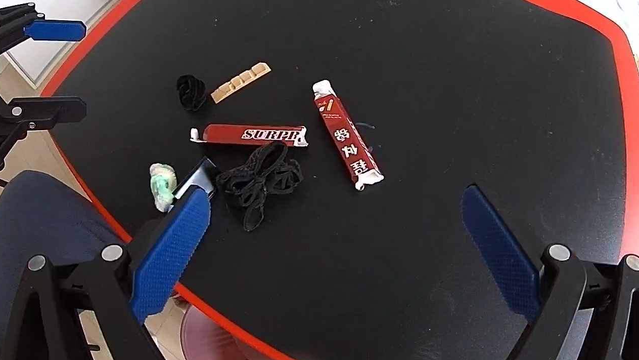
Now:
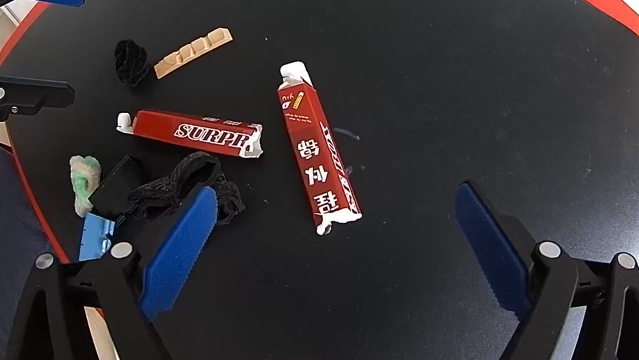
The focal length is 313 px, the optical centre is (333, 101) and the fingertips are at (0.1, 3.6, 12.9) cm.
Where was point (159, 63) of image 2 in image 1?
[215, 91]
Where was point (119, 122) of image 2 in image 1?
[192, 135]
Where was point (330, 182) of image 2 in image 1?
[360, 154]
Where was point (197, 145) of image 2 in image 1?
[262, 142]
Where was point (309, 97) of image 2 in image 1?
[336, 102]
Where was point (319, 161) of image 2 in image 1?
[350, 141]
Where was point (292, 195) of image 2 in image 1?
[333, 168]
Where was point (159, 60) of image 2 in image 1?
[214, 89]
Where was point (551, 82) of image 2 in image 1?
[520, 80]
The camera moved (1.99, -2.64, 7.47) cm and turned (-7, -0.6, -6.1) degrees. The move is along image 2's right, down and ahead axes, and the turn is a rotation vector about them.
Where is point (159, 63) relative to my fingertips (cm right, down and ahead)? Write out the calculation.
Same point in image 1: (215, 91)
Lens distortion: too large to triangulate
Depth by eye ~ 19.3 cm
Right of the camera ~ -12.1 cm
Down from the camera ~ -2.7 cm
Offset = (right, down, depth) - fingertips = (-12.1, -2.7, 19.3) - (0.1, 3.6, 12.9) = (-12.2, -6.3, 6.4) cm
Between the fingers? no
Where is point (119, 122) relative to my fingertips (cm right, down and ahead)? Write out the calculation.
Same point in image 1: (192, 135)
Lens distortion: too large to triangulate
Depth by eye ~ 15.9 cm
Right of the camera ~ -13.1 cm
Down from the camera ~ 1.3 cm
Offset = (right, down, depth) - fingertips = (-13.1, 1.3, 15.9) - (0.1, 3.6, 12.9) = (-13.2, -2.3, 3.0) cm
Between the fingers? no
